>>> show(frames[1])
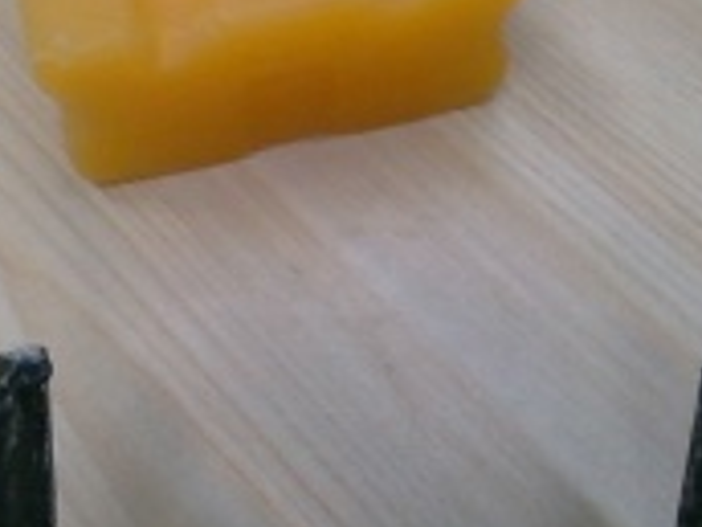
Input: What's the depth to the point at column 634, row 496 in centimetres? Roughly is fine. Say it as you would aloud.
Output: Twelve centimetres.
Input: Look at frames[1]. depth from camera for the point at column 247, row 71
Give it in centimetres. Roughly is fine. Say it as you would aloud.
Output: Thirteen centimetres.
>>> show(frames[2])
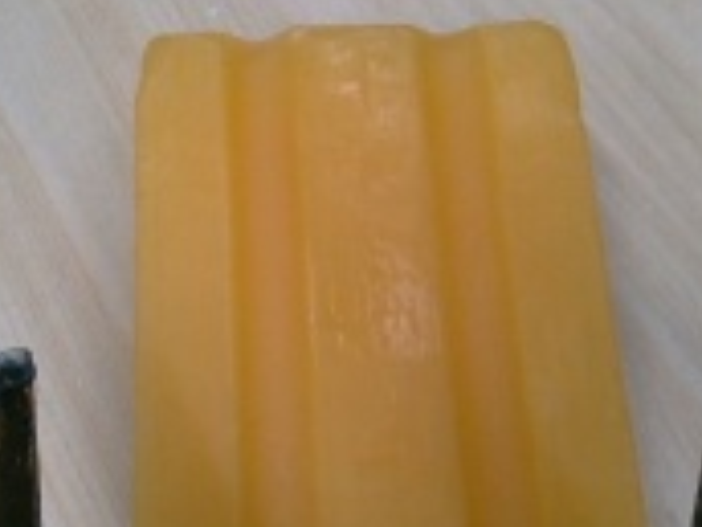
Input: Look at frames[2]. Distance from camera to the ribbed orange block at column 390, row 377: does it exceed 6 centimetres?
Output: Yep.
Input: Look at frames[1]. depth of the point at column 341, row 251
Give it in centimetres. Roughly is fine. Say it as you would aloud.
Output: Fourteen centimetres.
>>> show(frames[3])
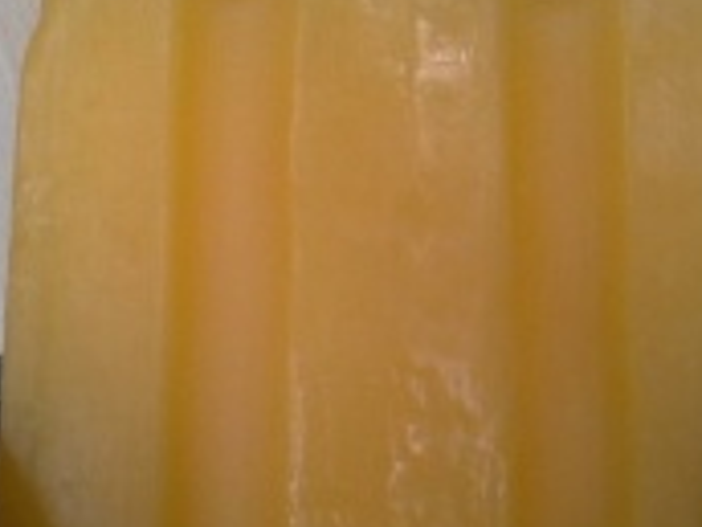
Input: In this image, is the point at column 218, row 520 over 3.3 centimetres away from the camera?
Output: Yep.
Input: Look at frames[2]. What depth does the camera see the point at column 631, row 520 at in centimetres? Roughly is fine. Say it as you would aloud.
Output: Twelve centimetres.
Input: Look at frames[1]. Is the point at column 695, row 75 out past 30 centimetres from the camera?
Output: Nope.
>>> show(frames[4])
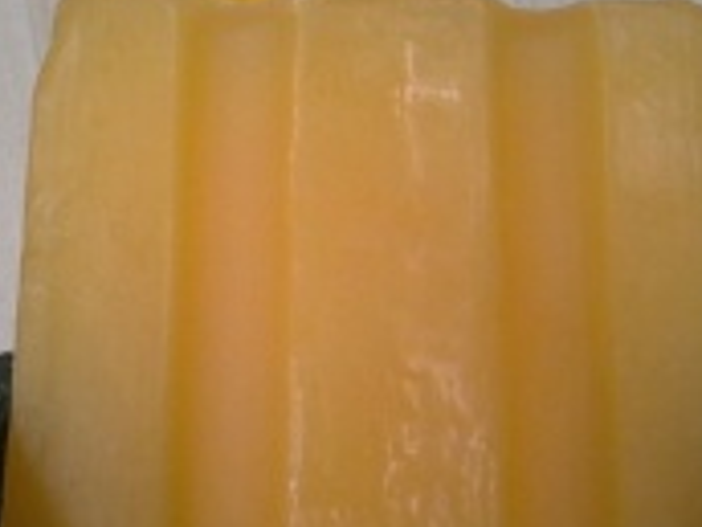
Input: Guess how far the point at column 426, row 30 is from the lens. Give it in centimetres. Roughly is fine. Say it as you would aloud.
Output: Eight centimetres.
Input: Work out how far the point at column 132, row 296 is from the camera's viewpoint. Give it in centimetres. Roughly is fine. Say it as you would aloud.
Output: Eight centimetres.
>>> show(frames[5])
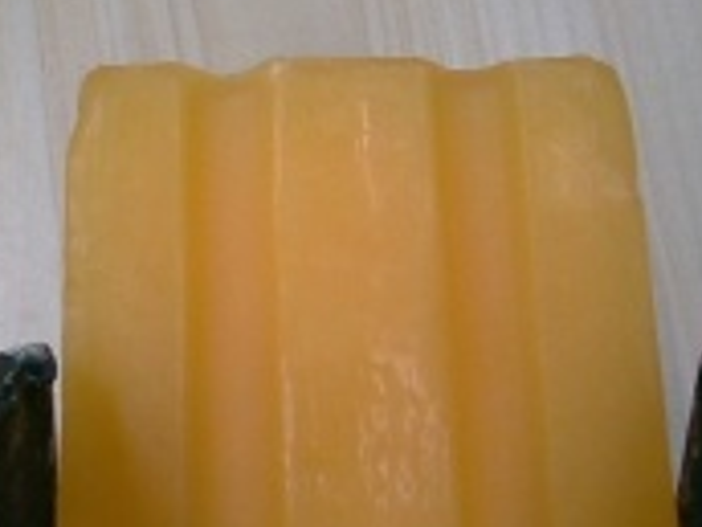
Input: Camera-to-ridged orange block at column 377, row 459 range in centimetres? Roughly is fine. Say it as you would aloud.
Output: Ten centimetres.
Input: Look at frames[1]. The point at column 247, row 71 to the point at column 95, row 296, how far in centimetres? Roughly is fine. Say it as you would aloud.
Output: Four centimetres.
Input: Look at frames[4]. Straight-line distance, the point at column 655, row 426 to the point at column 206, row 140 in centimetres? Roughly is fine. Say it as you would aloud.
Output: Five centimetres.
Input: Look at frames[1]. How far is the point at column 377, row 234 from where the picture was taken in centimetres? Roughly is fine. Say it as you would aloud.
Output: Fourteen centimetres.
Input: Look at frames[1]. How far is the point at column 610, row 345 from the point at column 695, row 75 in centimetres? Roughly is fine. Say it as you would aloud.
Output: Five centimetres.
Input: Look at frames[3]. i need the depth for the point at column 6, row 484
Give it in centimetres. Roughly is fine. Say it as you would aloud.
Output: Seven centimetres.
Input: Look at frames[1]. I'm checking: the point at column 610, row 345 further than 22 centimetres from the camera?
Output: Nope.
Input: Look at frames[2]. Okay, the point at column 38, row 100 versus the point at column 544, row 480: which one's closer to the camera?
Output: The point at column 544, row 480.
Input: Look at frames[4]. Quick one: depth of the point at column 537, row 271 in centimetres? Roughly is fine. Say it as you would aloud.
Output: Eight centimetres.
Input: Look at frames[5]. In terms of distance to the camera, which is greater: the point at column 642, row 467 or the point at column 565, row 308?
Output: The point at column 565, row 308.
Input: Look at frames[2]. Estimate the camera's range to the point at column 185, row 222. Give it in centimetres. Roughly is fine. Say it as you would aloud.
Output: Thirteen centimetres.
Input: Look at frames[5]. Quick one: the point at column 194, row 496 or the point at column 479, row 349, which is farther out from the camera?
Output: The point at column 479, row 349.
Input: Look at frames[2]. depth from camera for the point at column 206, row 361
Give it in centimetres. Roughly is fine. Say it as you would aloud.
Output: Thirteen centimetres.
